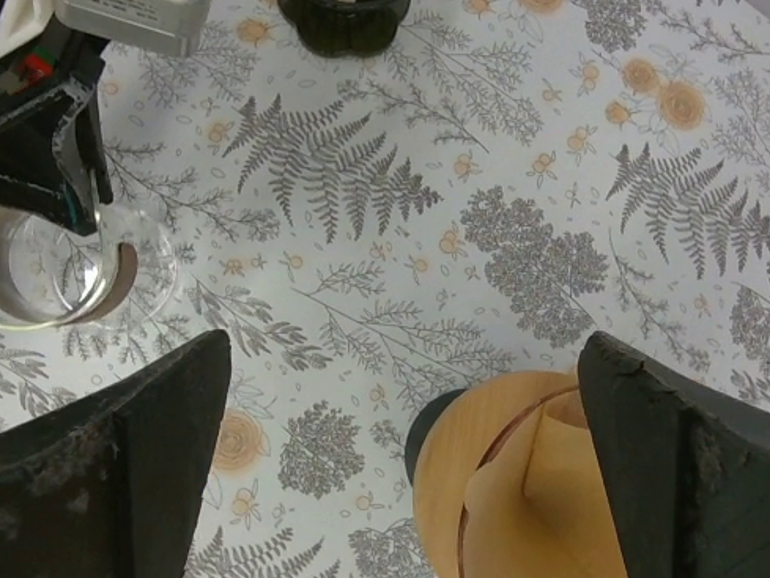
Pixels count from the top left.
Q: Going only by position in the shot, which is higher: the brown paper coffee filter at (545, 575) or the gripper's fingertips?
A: The gripper's fingertips.
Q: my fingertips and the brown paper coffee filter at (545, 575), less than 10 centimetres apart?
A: No.
